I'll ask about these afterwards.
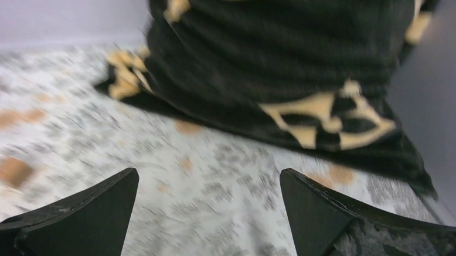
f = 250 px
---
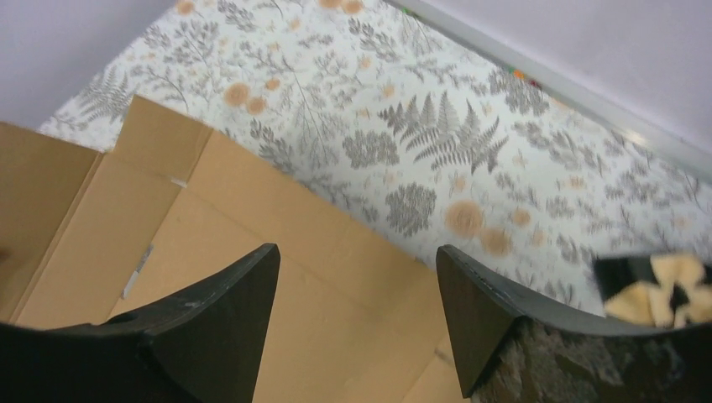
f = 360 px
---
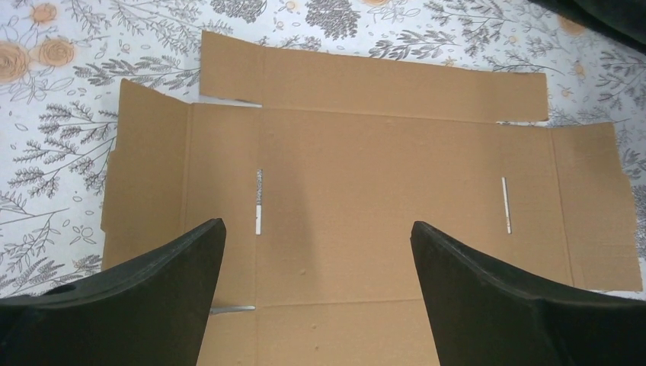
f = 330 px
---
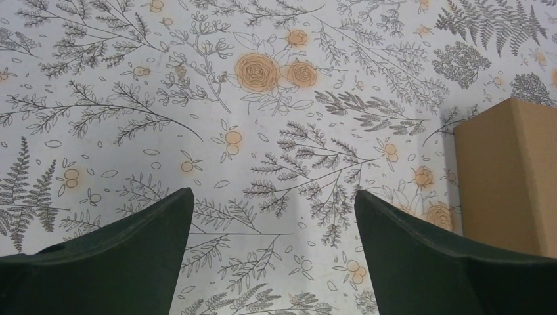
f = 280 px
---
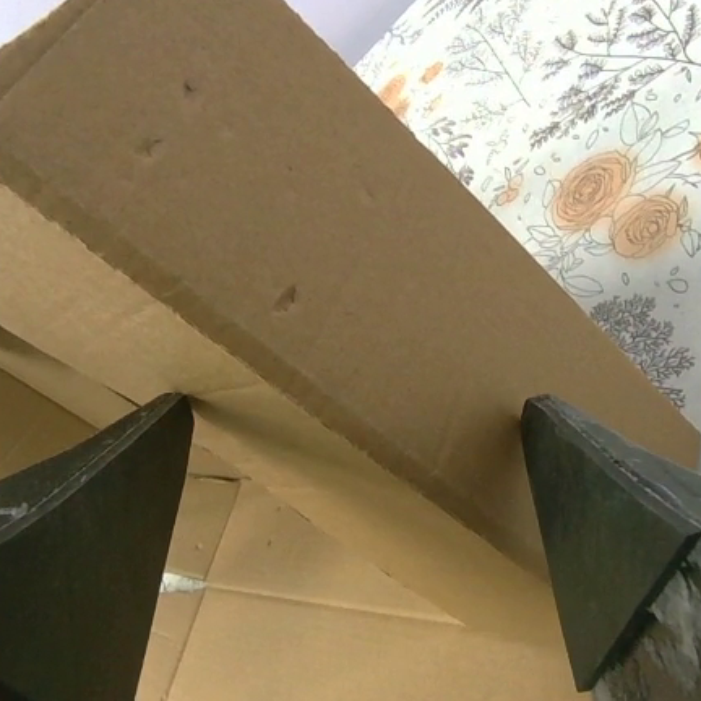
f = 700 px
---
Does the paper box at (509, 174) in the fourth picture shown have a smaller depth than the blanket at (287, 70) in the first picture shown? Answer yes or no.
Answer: Yes.
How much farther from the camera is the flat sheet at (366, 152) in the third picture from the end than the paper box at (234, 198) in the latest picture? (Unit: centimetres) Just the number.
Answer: 20.4
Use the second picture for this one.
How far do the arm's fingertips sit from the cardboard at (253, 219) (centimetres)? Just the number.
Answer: 17.4
